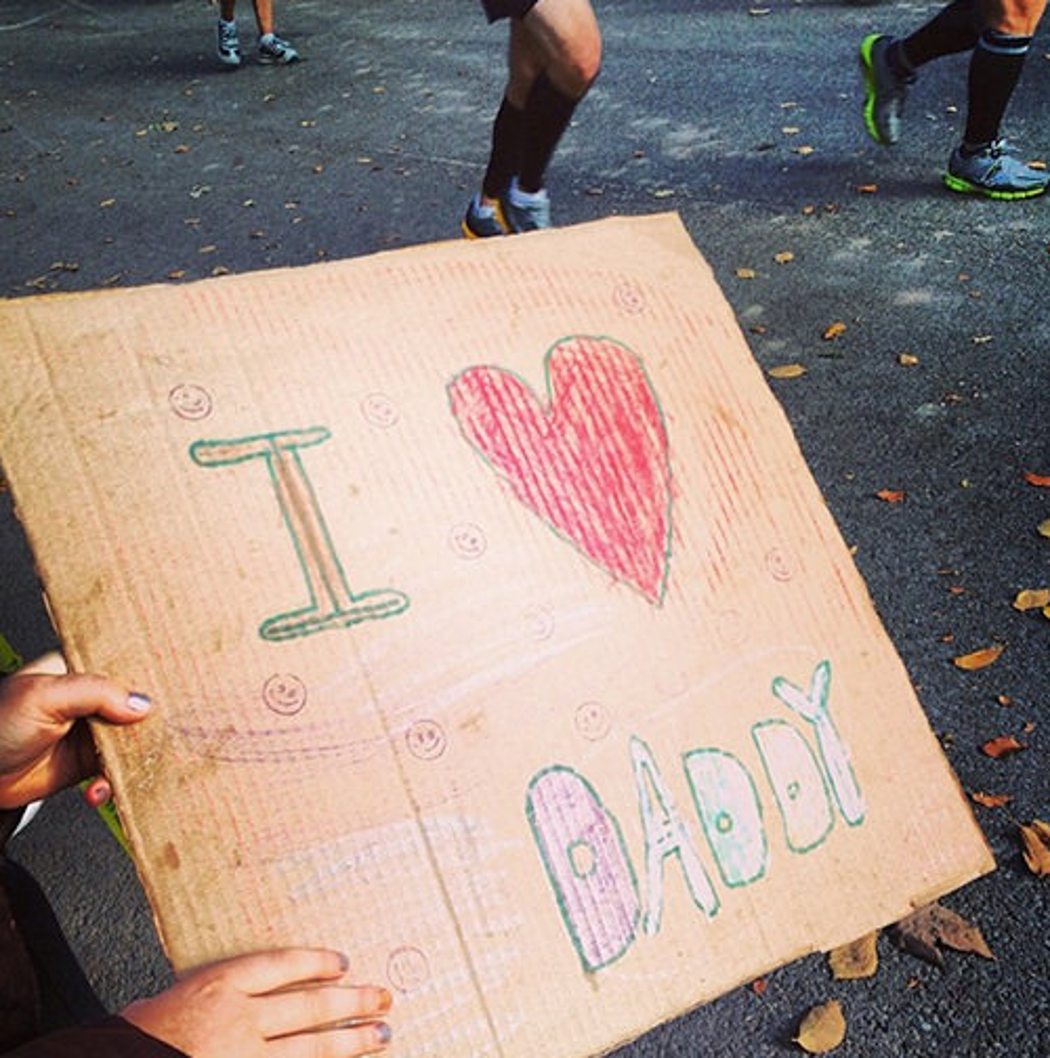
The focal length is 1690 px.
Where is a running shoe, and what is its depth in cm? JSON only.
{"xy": [883, 91], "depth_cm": 430.9}
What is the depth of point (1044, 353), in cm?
336.6
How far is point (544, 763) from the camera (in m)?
1.849
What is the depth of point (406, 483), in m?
1.895
